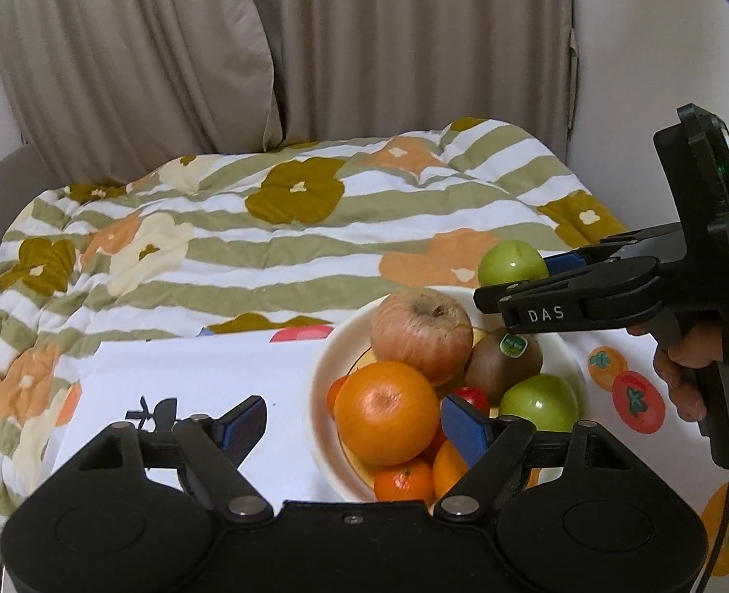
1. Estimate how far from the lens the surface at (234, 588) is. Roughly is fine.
About 4 centimetres.
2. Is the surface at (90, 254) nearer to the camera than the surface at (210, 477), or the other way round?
The surface at (210, 477).
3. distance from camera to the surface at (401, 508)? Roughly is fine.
About 6 centimetres.
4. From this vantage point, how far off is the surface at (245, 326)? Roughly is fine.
About 59 centimetres.
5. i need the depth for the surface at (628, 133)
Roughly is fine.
About 78 centimetres.
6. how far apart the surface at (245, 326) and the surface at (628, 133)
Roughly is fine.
About 114 centimetres.
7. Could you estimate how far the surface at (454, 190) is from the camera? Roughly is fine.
About 74 centimetres.
